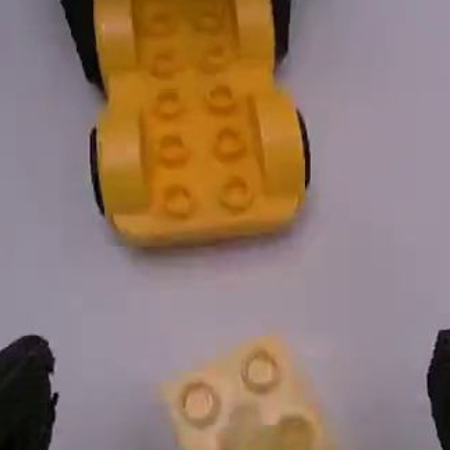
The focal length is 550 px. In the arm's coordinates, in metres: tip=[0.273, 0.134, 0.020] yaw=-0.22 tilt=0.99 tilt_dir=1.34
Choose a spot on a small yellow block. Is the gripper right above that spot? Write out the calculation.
Small yellow block: pixel (248, 425)
Where the gripper would land: (242, 399)
Gap right in the picture ≈ 0.001 m
Gap up in the picture ≈ -0.006 m
Picture right, in the arm's axes = (cos(yaw), sin(yaw)) = (cos(-0.22), sin(-0.22)) = (0.976, -0.218)
Picture up, in the arm's axes = (-sin(yaw), cos(yaw)) = (0.218, 0.976)
Move = gap right * picture right + gap up * picture up = 0.001 * (0.976, -0.218) + (-0.006) * (0.218, 0.976) = (0.000, -0.006) m
Target = tip + move = (0.273, 0.134) + (0.000, -0.006) = (0.273, 0.128) m
Length of the move = sqrt(0.000^2 + (-0.006)^2) = 0.006 m
Lined up (within 0.02 m)? 0.006 < 0.02, so yes
